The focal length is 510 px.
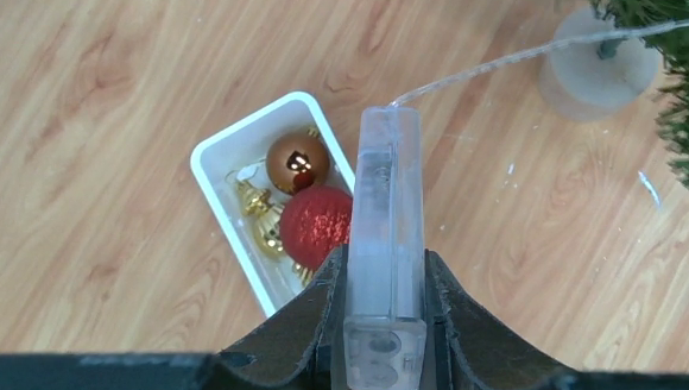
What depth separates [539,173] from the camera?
0.387m

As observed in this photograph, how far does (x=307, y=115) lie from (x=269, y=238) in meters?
0.094

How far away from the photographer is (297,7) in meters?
0.436

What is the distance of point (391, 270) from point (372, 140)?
0.046 metres

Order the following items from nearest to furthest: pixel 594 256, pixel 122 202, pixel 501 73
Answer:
pixel 594 256 < pixel 501 73 < pixel 122 202

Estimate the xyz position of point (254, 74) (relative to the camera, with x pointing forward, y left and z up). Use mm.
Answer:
(436, 73, 100)

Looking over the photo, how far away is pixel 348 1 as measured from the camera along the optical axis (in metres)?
0.429

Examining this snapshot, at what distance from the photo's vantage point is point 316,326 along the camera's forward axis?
0.091 meters

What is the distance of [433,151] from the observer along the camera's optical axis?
403 millimetres

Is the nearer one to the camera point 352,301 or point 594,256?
point 352,301

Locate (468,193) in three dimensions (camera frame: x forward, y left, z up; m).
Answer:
(0.395, -0.097, 0.001)

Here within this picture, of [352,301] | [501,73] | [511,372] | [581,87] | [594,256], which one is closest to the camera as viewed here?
[511,372]

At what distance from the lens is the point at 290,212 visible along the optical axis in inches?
13.45

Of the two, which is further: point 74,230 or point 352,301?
point 74,230

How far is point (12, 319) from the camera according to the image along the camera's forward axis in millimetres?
448

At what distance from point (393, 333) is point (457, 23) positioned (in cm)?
35.6

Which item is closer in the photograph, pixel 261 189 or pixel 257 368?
pixel 257 368

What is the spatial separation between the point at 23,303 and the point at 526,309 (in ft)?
1.345

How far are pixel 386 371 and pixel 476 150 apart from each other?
30.5cm

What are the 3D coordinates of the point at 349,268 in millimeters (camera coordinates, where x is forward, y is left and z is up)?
(118, -1, -17)

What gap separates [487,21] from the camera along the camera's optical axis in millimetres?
407

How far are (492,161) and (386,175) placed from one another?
0.916 ft

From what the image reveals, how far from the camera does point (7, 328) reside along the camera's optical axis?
0.447 meters
